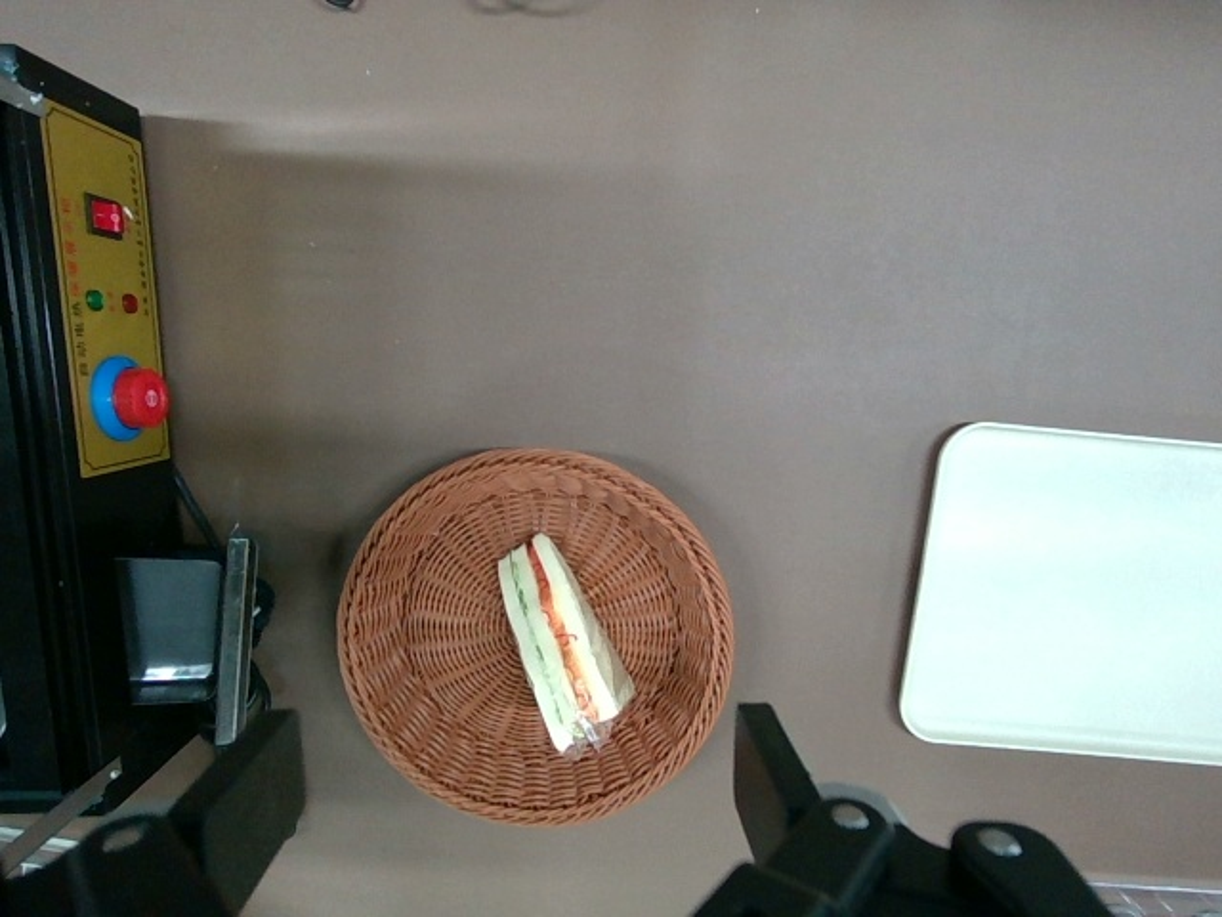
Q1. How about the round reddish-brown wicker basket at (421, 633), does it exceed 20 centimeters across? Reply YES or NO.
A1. YES.

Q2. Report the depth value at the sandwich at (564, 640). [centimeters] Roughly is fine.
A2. 50 centimeters.

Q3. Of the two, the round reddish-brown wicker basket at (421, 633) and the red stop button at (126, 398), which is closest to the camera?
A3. The red stop button.

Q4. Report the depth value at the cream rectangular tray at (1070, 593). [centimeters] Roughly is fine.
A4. 59 centimeters.

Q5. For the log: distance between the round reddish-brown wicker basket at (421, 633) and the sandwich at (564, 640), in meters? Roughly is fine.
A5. 0.15 meters.

